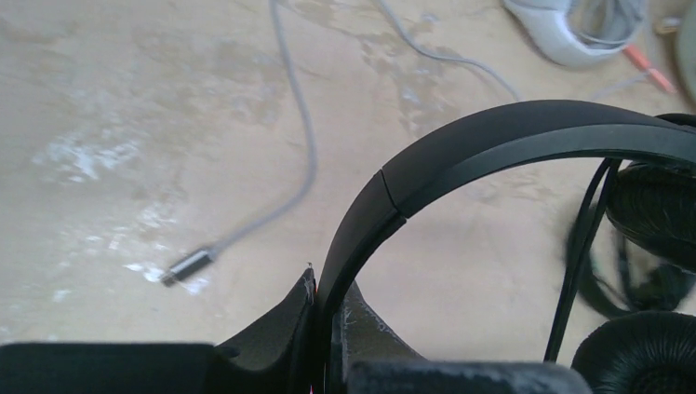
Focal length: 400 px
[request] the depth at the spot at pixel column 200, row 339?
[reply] 35.5 cm.
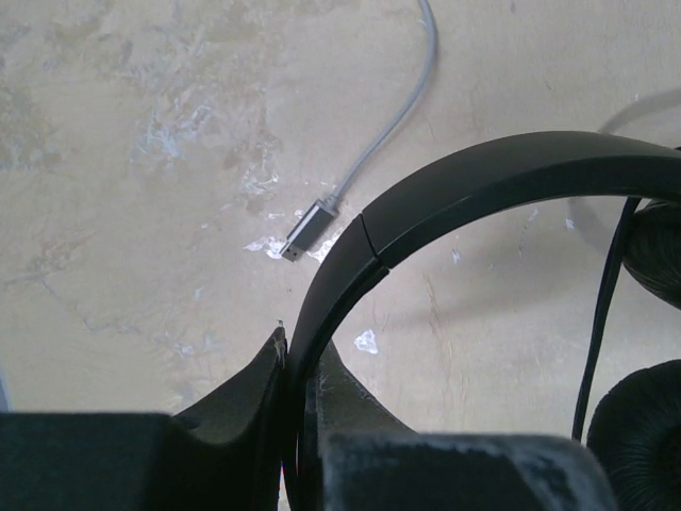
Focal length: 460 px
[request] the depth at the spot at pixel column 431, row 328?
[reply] 31.1 cm.
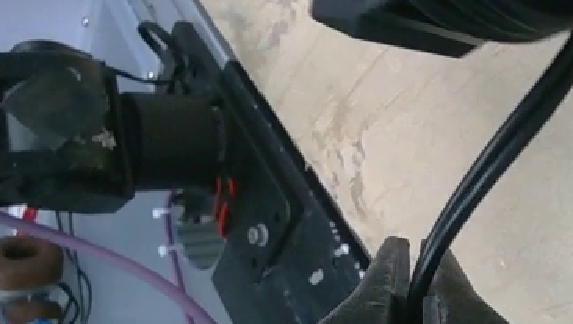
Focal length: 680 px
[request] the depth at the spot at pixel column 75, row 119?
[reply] 38.7 cm.
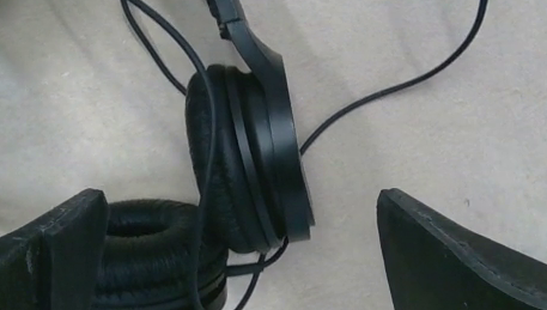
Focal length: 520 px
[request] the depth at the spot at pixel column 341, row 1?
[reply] 21.6 cm.
